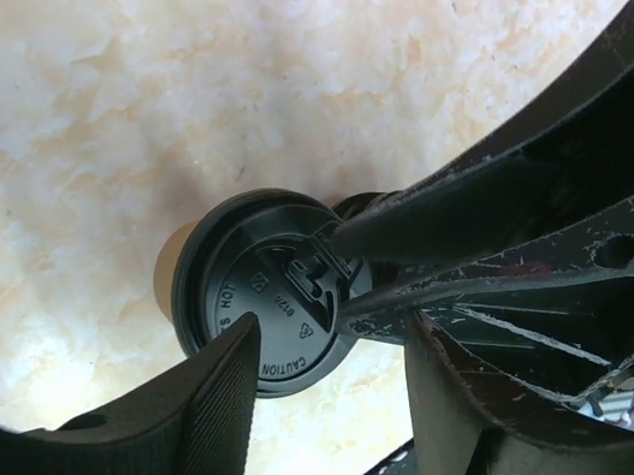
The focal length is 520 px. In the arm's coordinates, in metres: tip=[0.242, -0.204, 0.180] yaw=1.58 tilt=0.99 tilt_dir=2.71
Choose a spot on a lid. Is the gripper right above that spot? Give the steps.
Lid: pixel (261, 267)
Where the gripper would land: (240, 303)
Gap right in the image ≈ 0.008 m
Gap up in the image ≈ 0.015 m
Image right, in the arm's axes = (cos(yaw), sin(yaw)) = (cos(1.58), sin(1.58)) = (-0.009, 1.000)
Image up, in the arm's axes = (-sin(yaw), cos(yaw)) = (-1.000, -0.009)
Move = gap right * image right + gap up * image up = 0.008 * (-0.009, 1.000) + 0.015 * (-1.000, -0.009) = (-0.015, 0.008) m
Goal = tip + move = (0.242, -0.204) + (-0.015, 0.008) = (0.227, -0.196) m
Length of the move = sqrt((-0.015)^2 + 0.008^2) = 0.017 m
Lined up (within 0.02 m)? 0.017 < 0.02, so yes
